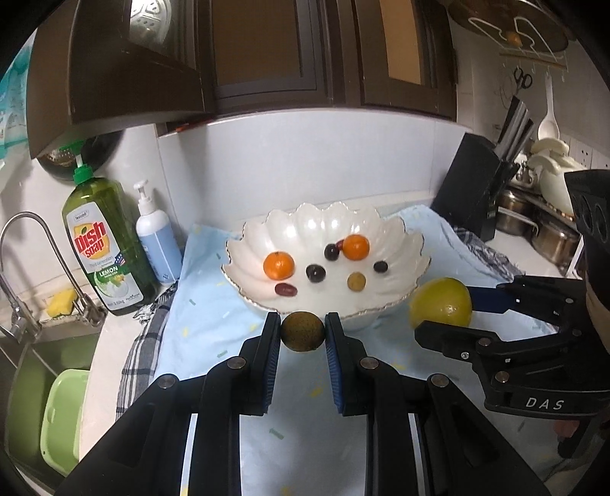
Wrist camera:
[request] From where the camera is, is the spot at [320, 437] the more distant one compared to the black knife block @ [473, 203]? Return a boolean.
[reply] false
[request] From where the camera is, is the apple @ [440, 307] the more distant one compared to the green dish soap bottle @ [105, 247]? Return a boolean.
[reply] false
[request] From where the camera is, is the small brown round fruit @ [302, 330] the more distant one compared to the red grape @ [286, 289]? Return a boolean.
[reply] false
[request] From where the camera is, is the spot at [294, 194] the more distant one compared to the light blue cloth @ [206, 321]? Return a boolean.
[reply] true
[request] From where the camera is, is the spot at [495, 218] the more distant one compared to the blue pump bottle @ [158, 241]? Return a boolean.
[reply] true
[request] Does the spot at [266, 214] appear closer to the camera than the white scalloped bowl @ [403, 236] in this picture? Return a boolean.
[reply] false
